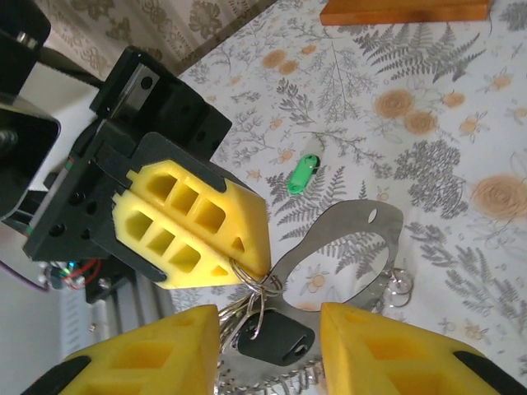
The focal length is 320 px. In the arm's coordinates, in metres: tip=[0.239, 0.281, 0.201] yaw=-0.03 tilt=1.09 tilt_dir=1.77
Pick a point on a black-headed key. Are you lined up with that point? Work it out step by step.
Black-headed key: pixel (281, 339)
Going straight down, the gripper lands at: (370, 376)
Offset right in the image: about -0.020 m
Offset up in the image: about 0.006 m
Image right, in the arm's axes = (cos(yaw), sin(yaw)) = (cos(-0.03), sin(-0.03)) = (1.000, -0.030)
Image up, in the arm's axes = (-sin(yaw), cos(yaw)) = (0.030, 1.000)
Move = offset right * image right + offset up * image up = -0.020 * (1.000, -0.030) + 0.006 * (0.030, 1.000) = (-0.020, 0.007) m
Target = tip + move = (0.239, 0.281) + (-0.020, 0.007) = (0.219, 0.288) m
Distance to move = sqrt((-0.020)^2 + 0.007^2) = 0.021 m
Lined up (within 0.02 m)? 0.021 >= 0.02, so no
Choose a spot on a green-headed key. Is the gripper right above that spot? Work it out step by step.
Green-headed key: pixel (303, 174)
Going straight down, the gripper lands at: (370, 376)
Offset right in the image: about -0.032 m
Offset up in the image: about 0.193 m
Image right, in the arm's axes = (cos(yaw), sin(yaw)) = (cos(-0.03), sin(-0.03)) = (1.000, -0.030)
Image up, in the arm's axes = (-sin(yaw), cos(yaw)) = (0.030, 1.000)
Move = offset right * image right + offset up * image up = -0.032 * (1.000, -0.030) + 0.193 * (0.030, 1.000) = (-0.026, 0.194) m
Target = tip + move = (0.239, 0.281) + (-0.026, 0.194) = (0.213, 0.475) m
Distance to move = sqrt((-0.026)^2 + 0.194^2) = 0.196 m
Lined up (within 0.02 m)? 0.196 >= 0.02, so no
